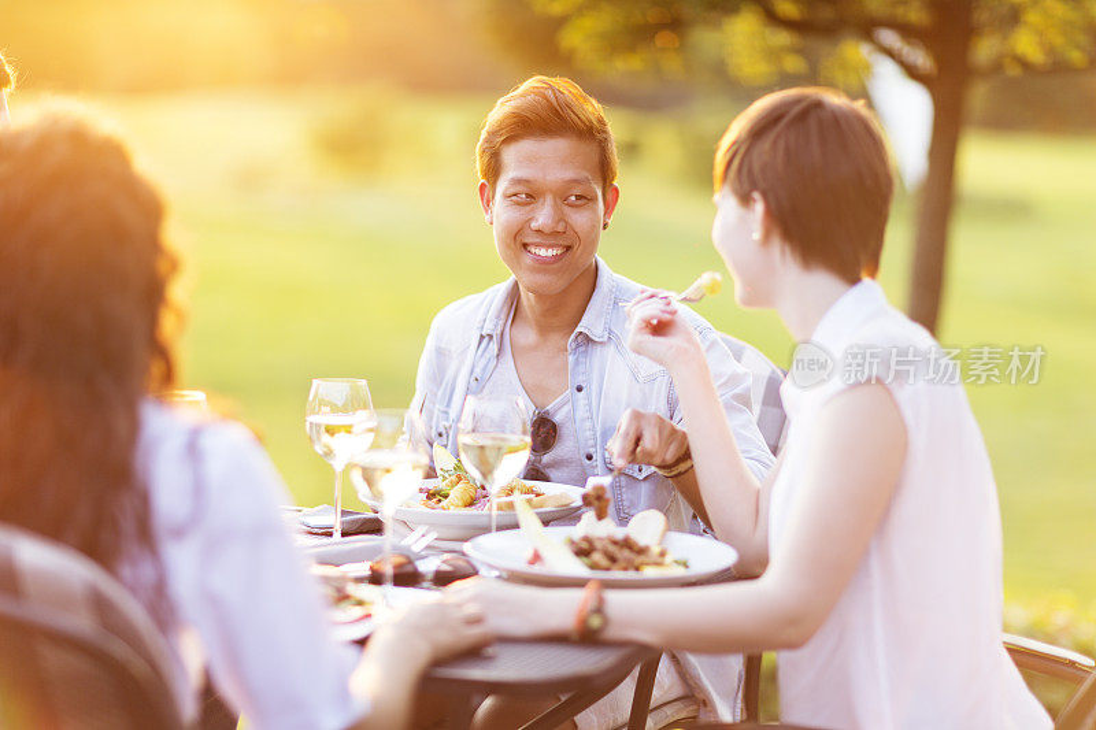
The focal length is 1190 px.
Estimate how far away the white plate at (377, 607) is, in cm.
202.7
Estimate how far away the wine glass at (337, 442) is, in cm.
251.6
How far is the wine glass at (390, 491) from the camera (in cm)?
218.0
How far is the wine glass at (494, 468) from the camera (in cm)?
240.0
